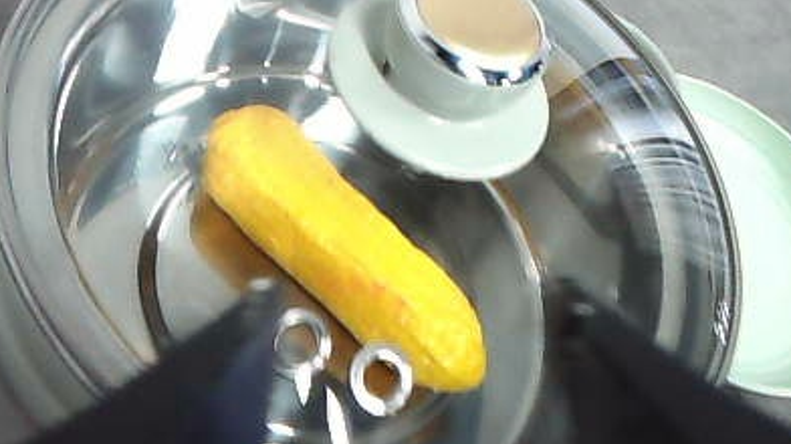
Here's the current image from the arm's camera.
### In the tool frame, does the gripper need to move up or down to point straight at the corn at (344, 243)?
Down

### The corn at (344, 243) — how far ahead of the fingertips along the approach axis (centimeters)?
17.6 centimeters

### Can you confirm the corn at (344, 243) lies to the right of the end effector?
No

